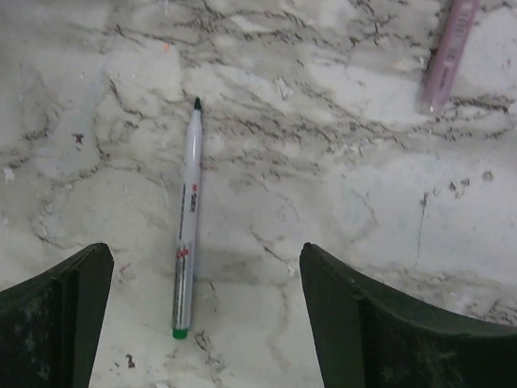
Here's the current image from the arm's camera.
**If the next step is grabbing the thin pink pen at (451,42), which way, left or right in the camera image, should the gripper head?**
Right.

**With x increasing rightward, is the step dx from the thin pink pen at (451,42) to the image centre positive?**
No.

